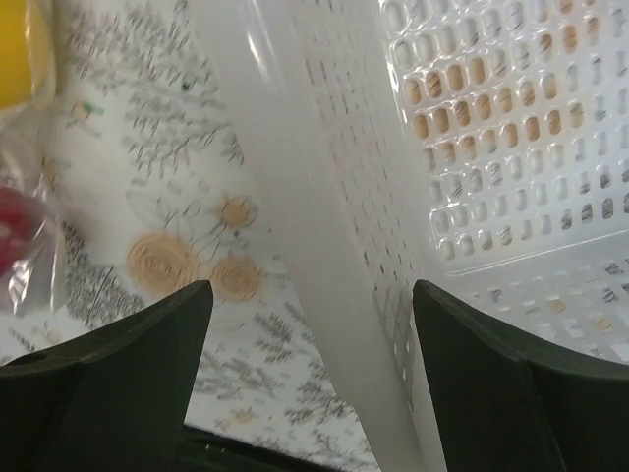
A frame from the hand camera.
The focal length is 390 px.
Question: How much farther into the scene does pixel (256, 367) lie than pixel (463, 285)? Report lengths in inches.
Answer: 1.4 in

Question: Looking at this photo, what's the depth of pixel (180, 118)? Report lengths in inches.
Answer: 7.4 in

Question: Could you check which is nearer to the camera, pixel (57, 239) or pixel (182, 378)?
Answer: pixel (182, 378)

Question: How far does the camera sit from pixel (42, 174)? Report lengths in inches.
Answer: 7.9 in

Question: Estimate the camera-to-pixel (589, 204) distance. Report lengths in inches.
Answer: 7.3 in

